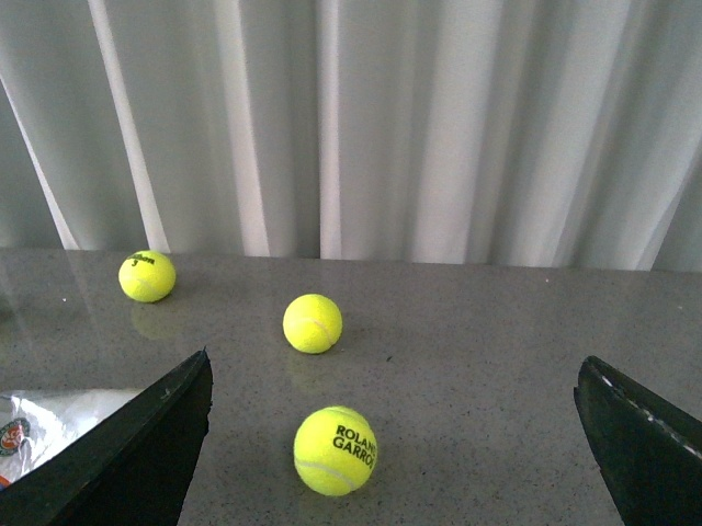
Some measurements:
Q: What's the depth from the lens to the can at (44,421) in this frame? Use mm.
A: 355 mm.
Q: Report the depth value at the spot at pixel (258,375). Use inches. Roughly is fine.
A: 19 in.
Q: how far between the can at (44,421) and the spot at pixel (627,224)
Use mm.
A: 804 mm.
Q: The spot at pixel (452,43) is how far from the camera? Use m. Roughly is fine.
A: 0.56 m.
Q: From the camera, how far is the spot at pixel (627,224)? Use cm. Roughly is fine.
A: 70 cm.
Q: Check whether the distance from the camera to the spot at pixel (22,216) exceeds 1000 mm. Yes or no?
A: No.
